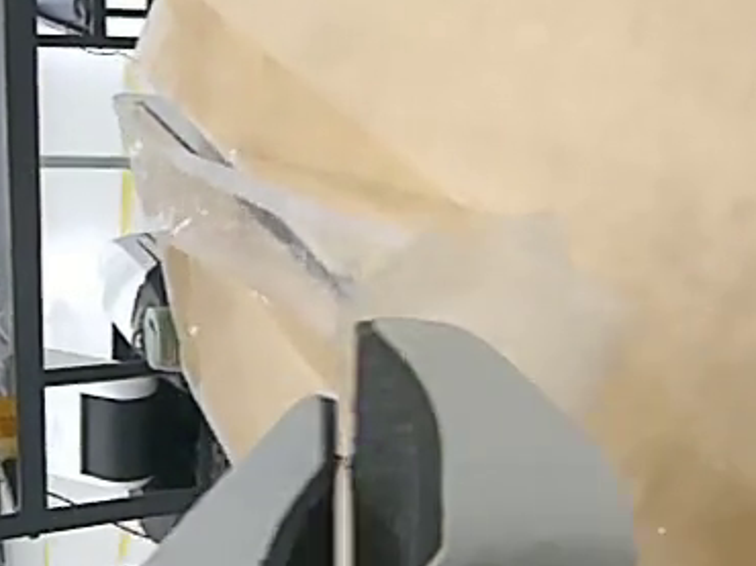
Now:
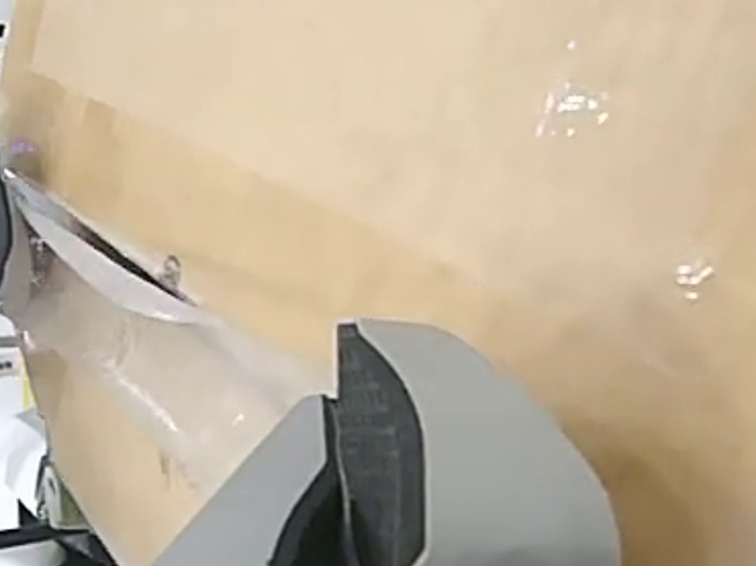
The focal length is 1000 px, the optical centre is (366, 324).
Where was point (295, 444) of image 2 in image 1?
moved
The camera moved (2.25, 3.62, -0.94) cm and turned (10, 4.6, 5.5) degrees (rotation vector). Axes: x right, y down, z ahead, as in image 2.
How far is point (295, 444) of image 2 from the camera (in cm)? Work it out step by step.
In image 1: it moved, so can't triangulate
Depth ≈ 11.2 cm
